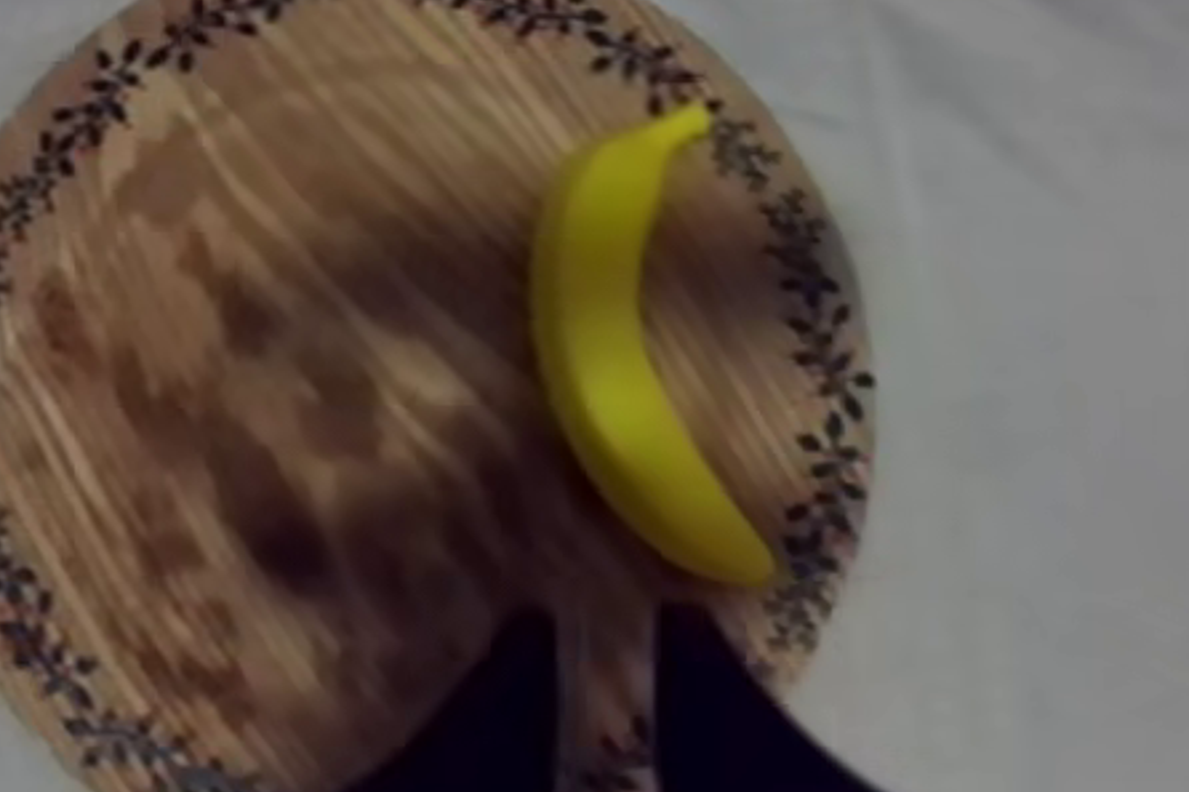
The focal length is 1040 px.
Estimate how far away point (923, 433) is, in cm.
33.7
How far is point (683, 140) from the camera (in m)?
0.31
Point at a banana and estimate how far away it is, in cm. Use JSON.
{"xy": [641, 460], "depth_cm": 28.4}
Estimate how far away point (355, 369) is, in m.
0.30
